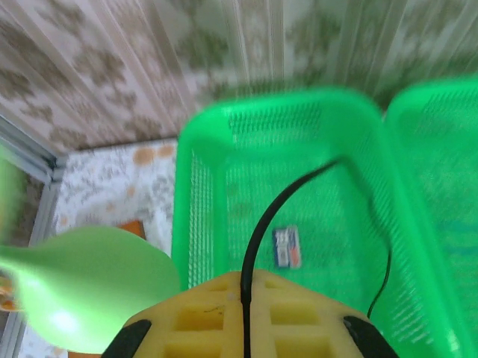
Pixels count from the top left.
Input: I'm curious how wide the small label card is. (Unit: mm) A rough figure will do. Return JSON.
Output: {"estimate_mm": 36}
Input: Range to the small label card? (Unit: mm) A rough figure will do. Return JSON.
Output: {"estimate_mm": 400}
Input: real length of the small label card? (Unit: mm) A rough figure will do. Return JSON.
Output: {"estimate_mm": 56}
